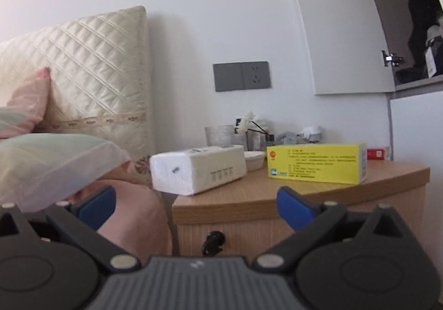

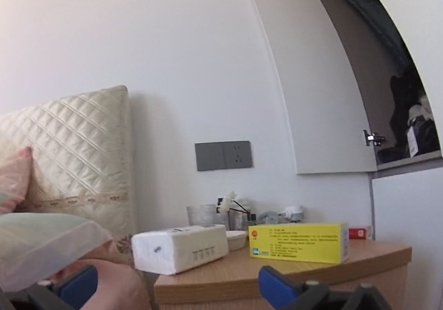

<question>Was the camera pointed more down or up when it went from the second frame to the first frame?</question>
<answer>Down.</answer>
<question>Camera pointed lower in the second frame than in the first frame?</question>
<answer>No.</answer>
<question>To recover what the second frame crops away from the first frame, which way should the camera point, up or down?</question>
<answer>Down.</answer>
